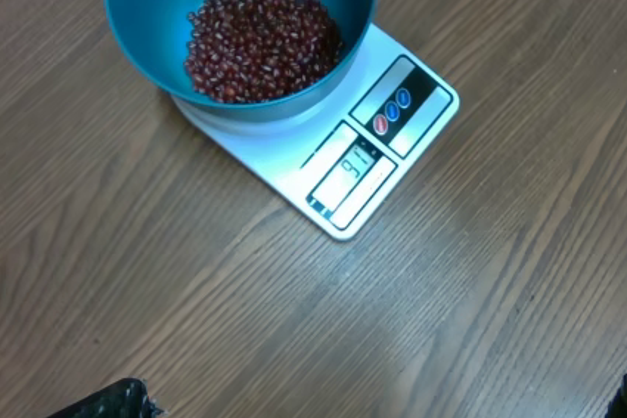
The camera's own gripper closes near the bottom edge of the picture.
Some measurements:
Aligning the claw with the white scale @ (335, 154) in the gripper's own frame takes 3.8cm to the left and 3.1cm down.
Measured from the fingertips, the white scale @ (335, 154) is 28.7cm away.
